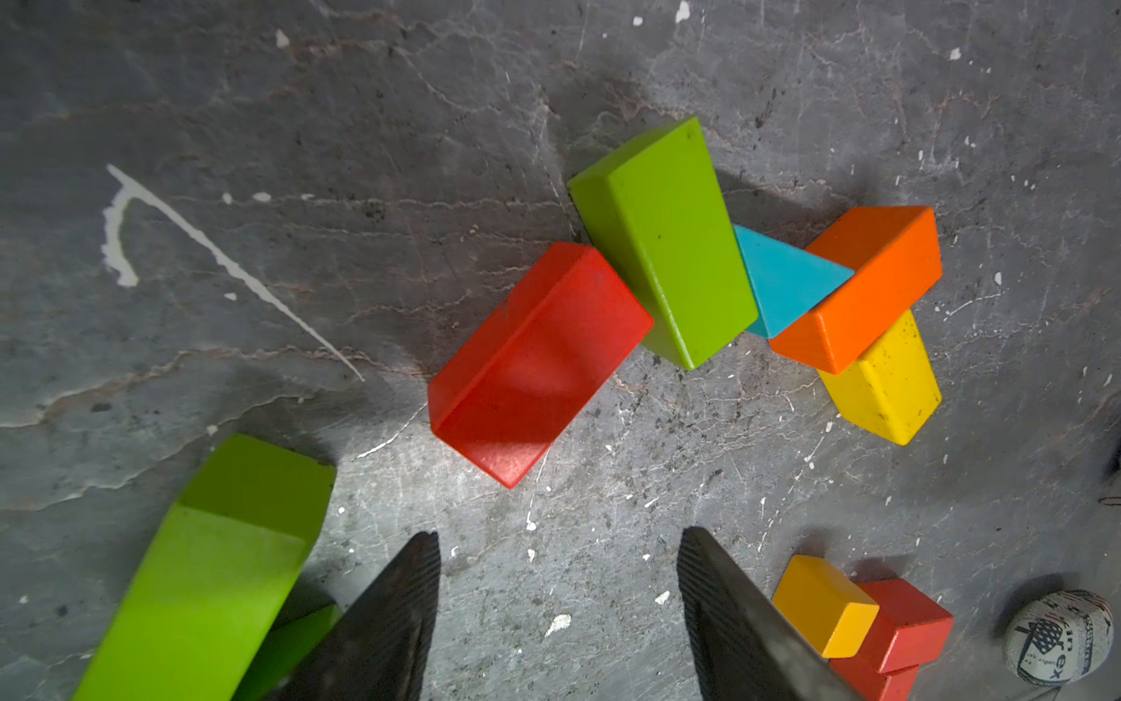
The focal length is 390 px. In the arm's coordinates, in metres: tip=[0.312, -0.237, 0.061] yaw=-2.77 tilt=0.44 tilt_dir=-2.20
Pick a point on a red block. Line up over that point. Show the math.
Red block: at (546, 349)
Spot straight below the gripper: (510, 461)
Offset right in the image ~ 0.003 m
Offset up in the image ~ 0.046 m
Image right, in the arm's axes = (cos(yaw), sin(yaw)) = (cos(-2.77), sin(-2.77)) = (-0.932, -0.363)
Image up, in the arm's axes = (-sin(yaw), cos(yaw)) = (0.363, -0.932)
Move = offset right * image right + offset up * image up = 0.003 * (-0.932, -0.363) + 0.046 * (0.363, -0.932) = (0.014, -0.044) m
Target = tip + move = (0.312, -0.237) + (0.014, -0.044) = (0.326, -0.281) m
Distance to move = sqrt(0.014**2 + (-0.044)**2) = 0.046 m
Lined up to begin with (within 0.02 m)? 0.046 >= 0.02, so no
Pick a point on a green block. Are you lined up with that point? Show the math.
Green block: at (243, 521)
Spot straight below the gripper: (510, 461)
Offset right in the image ~ -0.067 m
Offset up in the image ~ 0.015 m, after correcting for the viewing angle (in raw pixels, the point is below the landing spot)
Image right, in the arm's axes = (cos(yaw), sin(yaw)) = (cos(-2.77), sin(-2.77)) = (-0.932, -0.363)
Image up, in the arm's axes = (-sin(yaw), cos(yaw)) = (0.363, -0.932)
Move = offset right * image right + offset up * image up = -0.067 * (-0.932, -0.363) + 0.015 * (0.363, -0.932) = (0.068, 0.010) m
Target = tip + move = (0.312, -0.237) + (0.068, 0.010) = (0.380, -0.227) m
Distance to move = sqrt(0.068**2 + 0.010**2) = 0.069 m
Lined up (within 0.02 m)? 0.069 >= 0.02, so no
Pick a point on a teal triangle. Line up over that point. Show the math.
Teal triangle: at (791, 276)
Spot straight below the gripper: (510, 461)
Offset right in the image ~ 0.082 m
Offset up in the image ~ 0.060 m
Image right, in the arm's axes = (cos(yaw), sin(yaw)) = (cos(-2.77), sin(-2.77)) = (-0.932, -0.363)
Image up, in the arm's axes = (-sin(yaw), cos(yaw)) = (0.363, -0.932)
Move = offset right * image right + offset up * image up = 0.082 * (-0.932, -0.363) + 0.060 * (0.363, -0.932) = (-0.055, -0.086) m
Target = tip + move = (0.312, -0.237) + (-0.055, -0.086) = (0.257, -0.323) m
Distance to move = sqrt((-0.055)**2 + (-0.086)**2) = 0.102 m
Lined up to begin with (within 0.02 m)? 0.102 >= 0.02, so no
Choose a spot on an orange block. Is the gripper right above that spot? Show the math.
Orange block: at (881, 242)
Spot straight below the gripper: (510, 461)
Offset right in the image ~ 0.127 m
Offset up in the image ~ 0.070 m
Image right, in the arm's axes = (cos(yaw), sin(yaw)) = (cos(-2.77), sin(-2.77)) = (-0.932, -0.363)
Image up, in the arm's axes = (-sin(yaw), cos(yaw)) = (0.363, -0.932)
Move = offset right * image right + offset up * image up = 0.127 * (-0.932, -0.363) + 0.070 * (0.363, -0.932) = (-0.093, -0.111) m
Target = tip + move = (0.312, -0.237) + (-0.093, -0.111) = (0.219, -0.348) m
Distance to move = sqrt((-0.093)**2 + (-0.111)**2) = 0.145 m
Lined up (within 0.02 m)? 0.145 >= 0.02, so no
